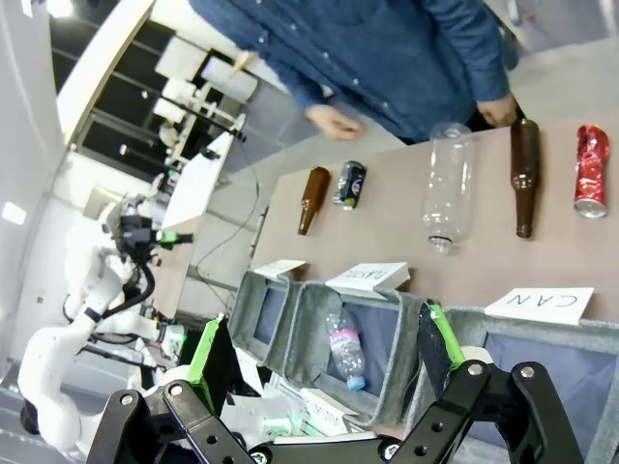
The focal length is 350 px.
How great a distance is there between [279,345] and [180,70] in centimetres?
457.2

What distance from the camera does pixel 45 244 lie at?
4.36 metres

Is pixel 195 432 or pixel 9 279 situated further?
pixel 9 279

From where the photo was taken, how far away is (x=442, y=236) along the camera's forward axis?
1.898 ft

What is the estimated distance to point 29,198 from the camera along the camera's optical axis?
3.76 metres

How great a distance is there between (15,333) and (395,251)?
5.78 meters

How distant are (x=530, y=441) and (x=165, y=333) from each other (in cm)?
201.1

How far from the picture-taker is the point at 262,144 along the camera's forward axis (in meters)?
4.00

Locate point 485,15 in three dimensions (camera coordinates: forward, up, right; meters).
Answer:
(0.462, 0.381, 0.298)

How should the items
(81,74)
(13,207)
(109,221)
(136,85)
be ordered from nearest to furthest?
(109,221)
(13,207)
(81,74)
(136,85)

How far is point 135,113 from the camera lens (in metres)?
5.33

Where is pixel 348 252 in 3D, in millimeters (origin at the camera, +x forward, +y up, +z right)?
(808, -30, 89)

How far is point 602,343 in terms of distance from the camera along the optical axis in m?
0.32

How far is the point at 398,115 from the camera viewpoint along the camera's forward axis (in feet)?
2.37

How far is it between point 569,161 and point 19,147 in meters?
4.73

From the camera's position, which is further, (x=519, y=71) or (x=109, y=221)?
(x=519, y=71)

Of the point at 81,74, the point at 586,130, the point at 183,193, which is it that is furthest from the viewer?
the point at 81,74

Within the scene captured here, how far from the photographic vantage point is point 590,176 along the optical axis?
1.204ft

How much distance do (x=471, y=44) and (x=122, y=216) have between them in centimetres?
80.3

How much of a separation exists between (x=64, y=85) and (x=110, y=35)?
3.430 feet

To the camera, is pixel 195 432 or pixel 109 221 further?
pixel 109 221

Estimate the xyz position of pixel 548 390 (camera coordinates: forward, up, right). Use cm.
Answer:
(8.0, -4.4, 7.0)

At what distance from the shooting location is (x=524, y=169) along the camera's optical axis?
45.7 centimetres
